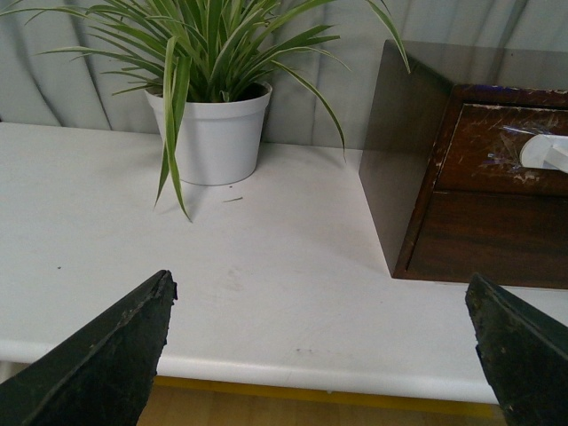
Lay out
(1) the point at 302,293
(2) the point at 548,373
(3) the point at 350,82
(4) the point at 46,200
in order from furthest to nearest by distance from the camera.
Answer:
1. (3) the point at 350,82
2. (4) the point at 46,200
3. (1) the point at 302,293
4. (2) the point at 548,373

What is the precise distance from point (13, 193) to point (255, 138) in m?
0.362

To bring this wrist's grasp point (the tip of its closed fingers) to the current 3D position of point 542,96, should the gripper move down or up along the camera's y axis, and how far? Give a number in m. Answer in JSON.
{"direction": "up", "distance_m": 0.116}

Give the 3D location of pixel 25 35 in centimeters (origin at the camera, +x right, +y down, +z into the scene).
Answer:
(-44.8, -31.6, 60.9)

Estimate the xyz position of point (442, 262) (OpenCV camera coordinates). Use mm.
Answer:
(167, 46, 372)

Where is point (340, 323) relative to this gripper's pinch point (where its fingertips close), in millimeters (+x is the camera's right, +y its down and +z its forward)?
(45, 83, 241)

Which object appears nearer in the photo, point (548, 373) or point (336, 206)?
point (548, 373)

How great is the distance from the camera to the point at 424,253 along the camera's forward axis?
36.7 cm

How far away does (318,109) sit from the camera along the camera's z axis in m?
0.648

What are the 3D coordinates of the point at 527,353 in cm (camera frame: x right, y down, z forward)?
(5.3, 2.9, 7.6)

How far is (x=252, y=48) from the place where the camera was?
0.496m

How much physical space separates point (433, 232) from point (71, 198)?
19.06 inches

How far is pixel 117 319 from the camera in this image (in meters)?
0.076

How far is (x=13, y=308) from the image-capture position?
34.2 centimetres

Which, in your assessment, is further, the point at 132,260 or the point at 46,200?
the point at 46,200

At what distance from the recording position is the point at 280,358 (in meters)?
0.307

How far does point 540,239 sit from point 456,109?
6.59 inches

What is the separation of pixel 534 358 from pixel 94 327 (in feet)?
0.305

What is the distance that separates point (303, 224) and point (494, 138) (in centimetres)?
25.3

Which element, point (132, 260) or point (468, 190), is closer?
point (468, 190)

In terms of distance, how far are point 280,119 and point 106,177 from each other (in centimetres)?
31.9

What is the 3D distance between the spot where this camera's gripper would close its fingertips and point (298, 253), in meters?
0.329

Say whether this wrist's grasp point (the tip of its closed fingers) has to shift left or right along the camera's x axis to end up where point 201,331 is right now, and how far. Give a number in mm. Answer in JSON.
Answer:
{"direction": "left", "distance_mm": 86}

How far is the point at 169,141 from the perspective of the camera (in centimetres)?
40.6

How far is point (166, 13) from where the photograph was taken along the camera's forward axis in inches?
17.93

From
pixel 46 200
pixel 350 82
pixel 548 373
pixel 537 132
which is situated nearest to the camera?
pixel 548 373

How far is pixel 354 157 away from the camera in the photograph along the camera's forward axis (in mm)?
666
